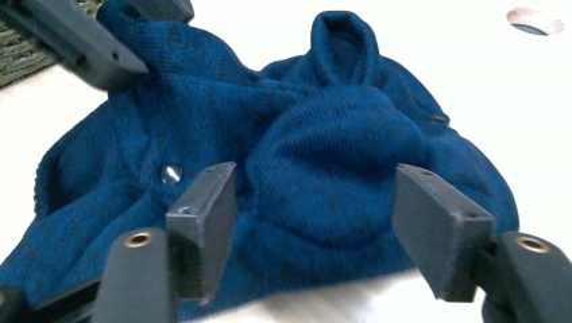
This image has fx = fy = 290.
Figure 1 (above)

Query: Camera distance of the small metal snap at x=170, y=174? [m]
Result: 0.149 m.
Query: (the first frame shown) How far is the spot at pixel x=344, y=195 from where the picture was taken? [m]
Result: 0.113 m.
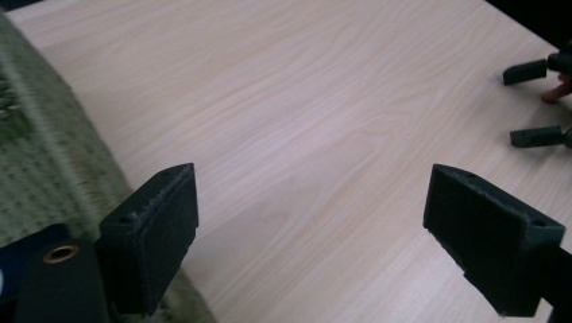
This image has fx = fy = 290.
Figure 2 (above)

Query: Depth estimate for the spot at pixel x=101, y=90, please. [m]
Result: 0.288 m.
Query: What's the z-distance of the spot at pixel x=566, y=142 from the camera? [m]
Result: 0.287 m.
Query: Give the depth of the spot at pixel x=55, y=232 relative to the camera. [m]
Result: 0.201 m.
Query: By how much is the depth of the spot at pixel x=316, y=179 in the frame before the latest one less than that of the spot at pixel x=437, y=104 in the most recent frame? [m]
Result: 0.207 m.
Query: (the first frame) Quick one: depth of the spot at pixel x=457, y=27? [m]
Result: 0.269 m.
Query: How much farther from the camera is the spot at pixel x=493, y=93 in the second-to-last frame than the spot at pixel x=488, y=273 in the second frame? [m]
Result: 0.150 m.
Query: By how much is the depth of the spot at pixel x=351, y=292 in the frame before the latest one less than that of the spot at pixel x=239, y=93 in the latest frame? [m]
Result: 0.156 m.
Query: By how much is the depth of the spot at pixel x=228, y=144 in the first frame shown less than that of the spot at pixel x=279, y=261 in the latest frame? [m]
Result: 0.097 m.
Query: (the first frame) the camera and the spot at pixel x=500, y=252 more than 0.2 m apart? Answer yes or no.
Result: No.
